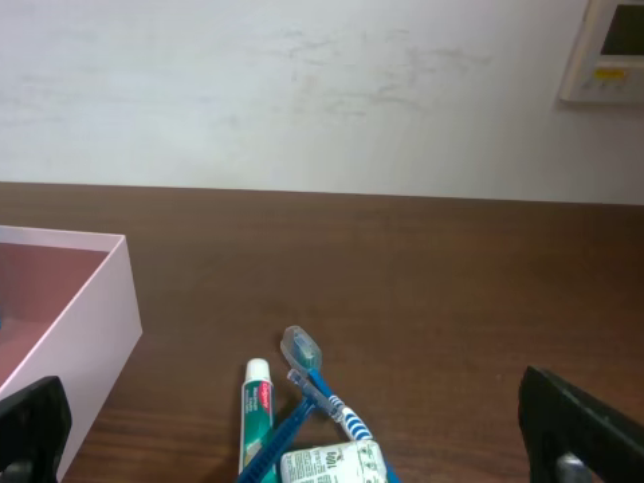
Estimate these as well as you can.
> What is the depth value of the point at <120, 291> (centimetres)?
29.5 centimetres
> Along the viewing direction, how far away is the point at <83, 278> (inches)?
12.4 inches
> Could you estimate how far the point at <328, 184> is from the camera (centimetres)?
63.1 centimetres
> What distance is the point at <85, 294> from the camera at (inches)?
9.6 inches
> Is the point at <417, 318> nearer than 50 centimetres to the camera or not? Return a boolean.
true
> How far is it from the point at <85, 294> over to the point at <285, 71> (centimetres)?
40.1 centimetres
